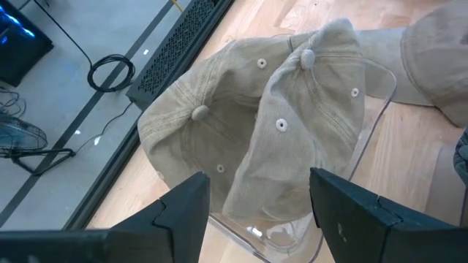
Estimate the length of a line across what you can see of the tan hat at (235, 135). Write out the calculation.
True span: about 19.4 cm
Edge pixels: (147, 154), (363, 109)
Apparent span = sqrt((363 - 147)^2 + (154 - 109)^2) = 221 px
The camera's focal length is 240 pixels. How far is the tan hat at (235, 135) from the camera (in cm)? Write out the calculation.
Depth = focal length * true span / apparent span = 240 * 19.4 / 221 = 21.1 cm
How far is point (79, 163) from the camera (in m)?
1.44
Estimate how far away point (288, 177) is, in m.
0.17
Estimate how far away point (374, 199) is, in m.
0.07
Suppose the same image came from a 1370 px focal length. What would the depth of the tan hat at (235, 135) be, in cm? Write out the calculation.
Depth = focal length * true span / apparent span = 1370 * 19.4 / 221 = 120.3 cm
